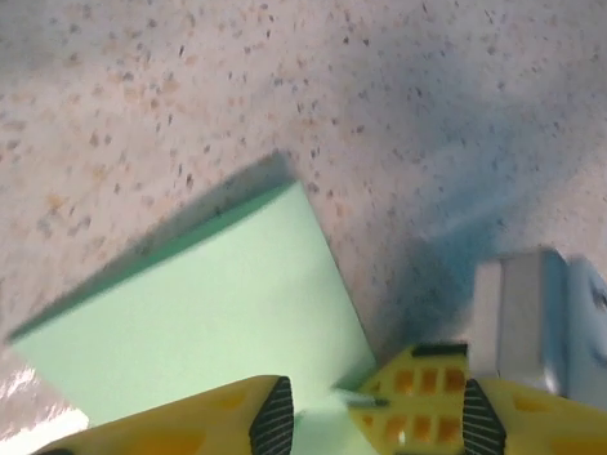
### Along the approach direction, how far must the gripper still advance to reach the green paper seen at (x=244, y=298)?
The remaining forward travel before the fingers are even with the green paper seen at (x=244, y=298) is 70 mm.

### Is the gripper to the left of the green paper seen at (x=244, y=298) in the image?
no

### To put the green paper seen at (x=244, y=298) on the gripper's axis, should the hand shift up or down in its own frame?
In the gripper's frame, pointing straight at the green paper seen at (x=244, y=298) requires the gripper to move down.

